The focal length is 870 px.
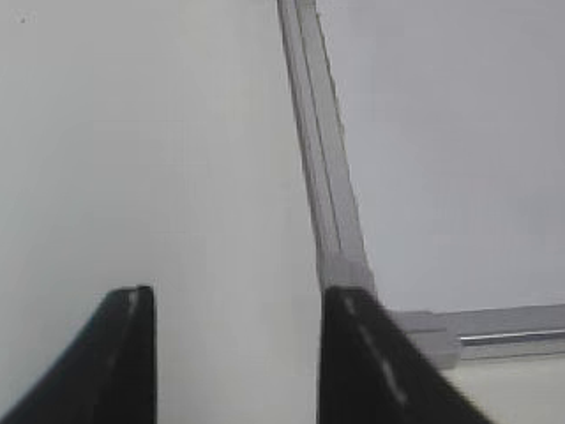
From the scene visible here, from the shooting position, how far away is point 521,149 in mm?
408

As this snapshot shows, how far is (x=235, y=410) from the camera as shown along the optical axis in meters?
0.346

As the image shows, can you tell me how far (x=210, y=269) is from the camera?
0.377 metres

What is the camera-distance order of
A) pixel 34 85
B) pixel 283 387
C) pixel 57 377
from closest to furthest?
pixel 57 377, pixel 283 387, pixel 34 85

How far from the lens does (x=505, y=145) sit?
408 millimetres

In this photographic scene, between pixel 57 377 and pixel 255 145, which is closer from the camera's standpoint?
pixel 57 377

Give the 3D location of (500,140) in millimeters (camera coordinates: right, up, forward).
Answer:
(100, 34, 410)

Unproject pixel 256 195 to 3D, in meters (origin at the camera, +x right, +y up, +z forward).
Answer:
(-0.012, 0.008, 0.396)

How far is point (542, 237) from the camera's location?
384 mm

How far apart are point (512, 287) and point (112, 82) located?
0.212m

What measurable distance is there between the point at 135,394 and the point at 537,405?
0.280 m

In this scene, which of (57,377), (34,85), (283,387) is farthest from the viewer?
(34,85)

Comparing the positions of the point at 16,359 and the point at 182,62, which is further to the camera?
the point at 182,62

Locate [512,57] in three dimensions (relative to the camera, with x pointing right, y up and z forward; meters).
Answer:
(0.113, 0.077, 0.436)

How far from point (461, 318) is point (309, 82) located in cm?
13.8

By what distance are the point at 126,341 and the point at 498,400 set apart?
277 mm

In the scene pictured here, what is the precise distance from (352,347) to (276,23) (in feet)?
1.209

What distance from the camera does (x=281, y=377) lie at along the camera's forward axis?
354 millimetres

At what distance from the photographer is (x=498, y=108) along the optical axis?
42.0cm

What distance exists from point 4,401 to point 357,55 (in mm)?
232

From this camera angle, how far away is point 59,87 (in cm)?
42.8

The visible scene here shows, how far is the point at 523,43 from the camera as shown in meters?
0.441
